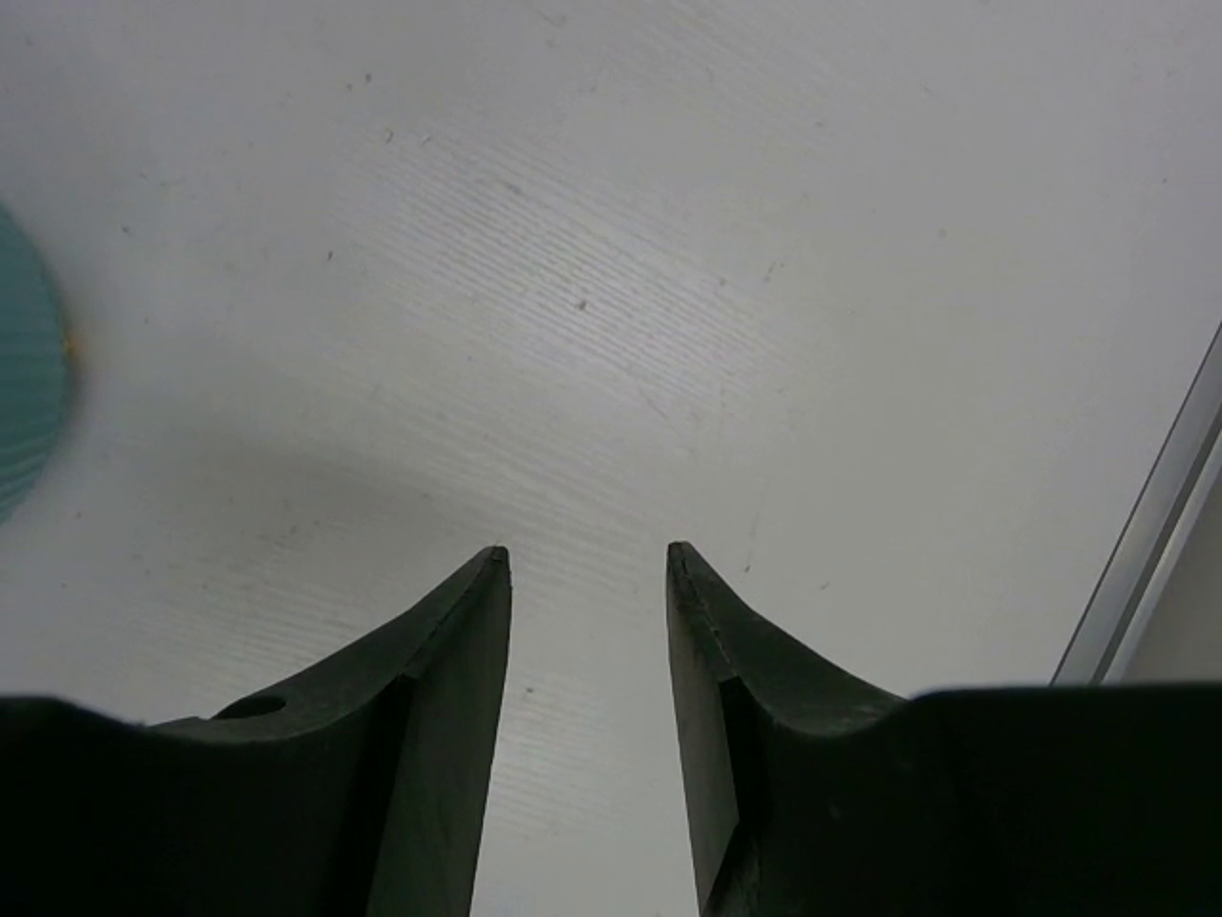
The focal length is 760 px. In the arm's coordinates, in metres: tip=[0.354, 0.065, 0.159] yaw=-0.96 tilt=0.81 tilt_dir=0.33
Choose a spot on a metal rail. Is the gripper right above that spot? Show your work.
Metal rail: pixel (1146, 554)
Where the gripper would land: (502, 482)
Error right in the picture ~ 0.323 m
Error up in the picture ~ -0.054 m
Picture right, in the arm's axes = (cos(yaw), sin(yaw)) = (cos(-0.96), sin(-0.96)) = (0.574, -0.819)
Picture up, in the arm's axes = (-sin(yaw), cos(yaw)) = (0.819, 0.574)
Move = error right * picture right + error up * picture up = 0.323 * (0.574, -0.819) + (-0.054) * (0.819, 0.574) = (0.141, -0.296) m
Target = tip + move = (0.354, 0.065) + (0.141, -0.296) = (0.495, -0.231) m
Distance to move = sqrt(0.141**2 + (-0.296)**2) = 0.328 m
Lined up (within 0.02 m)? 0.328 >= 0.02, so no
